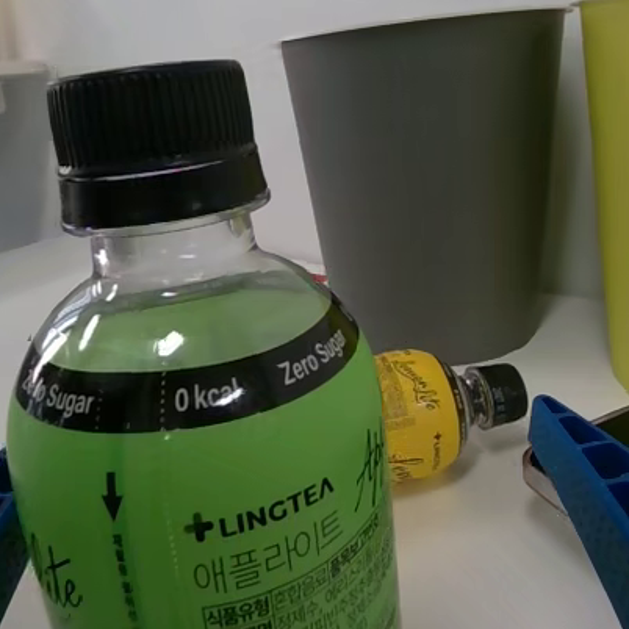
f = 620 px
Would the gray bin go between two walls 9 cm apart? Yes or no?
no
Depth estimate for the gray bin, please.
around 38.1 cm
how far away is the yellow-label plastic bottle at (418, 426) from the camera in this shot
around 28.9 cm
Please compute the straight-line distance between the green-label plastic bottle at (213, 474) and the yellow-label plastic bottle at (418, 426).
around 21.0 cm
